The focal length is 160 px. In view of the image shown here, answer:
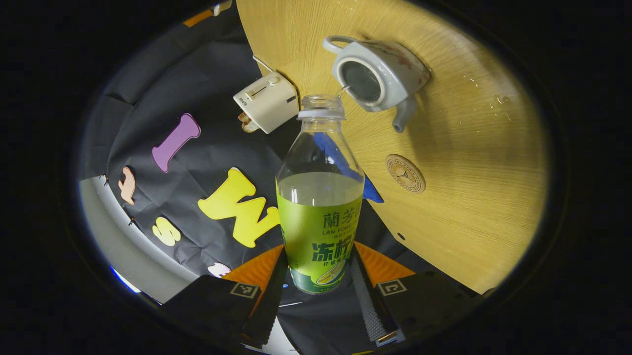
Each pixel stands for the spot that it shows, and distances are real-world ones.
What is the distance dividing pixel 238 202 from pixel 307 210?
1.947ft

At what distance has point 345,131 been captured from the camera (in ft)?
1.221

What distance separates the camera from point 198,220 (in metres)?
0.580

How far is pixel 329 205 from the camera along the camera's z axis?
8.3 centimetres

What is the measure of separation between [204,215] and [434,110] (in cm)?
83.6

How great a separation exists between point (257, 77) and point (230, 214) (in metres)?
0.684

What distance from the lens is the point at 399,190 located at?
36.2 centimetres

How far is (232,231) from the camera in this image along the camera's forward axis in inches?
23.91

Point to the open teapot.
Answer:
(377, 73)

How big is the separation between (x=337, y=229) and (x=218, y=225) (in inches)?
27.91

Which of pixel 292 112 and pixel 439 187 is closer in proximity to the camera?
pixel 439 187

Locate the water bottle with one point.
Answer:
(320, 207)

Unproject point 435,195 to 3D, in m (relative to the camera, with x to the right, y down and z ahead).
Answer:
(0.228, 0.031, 0.236)

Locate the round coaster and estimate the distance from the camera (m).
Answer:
[406, 173], 0.285 m

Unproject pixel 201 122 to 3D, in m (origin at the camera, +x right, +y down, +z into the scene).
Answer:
(-0.479, -0.279, 0.493)

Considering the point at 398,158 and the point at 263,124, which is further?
the point at 263,124

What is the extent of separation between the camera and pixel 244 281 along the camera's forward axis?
0.071 meters

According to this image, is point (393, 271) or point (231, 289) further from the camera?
point (393, 271)

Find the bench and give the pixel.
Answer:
(469, 163)

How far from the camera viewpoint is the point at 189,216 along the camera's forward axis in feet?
1.871

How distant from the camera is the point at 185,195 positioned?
21.36 inches
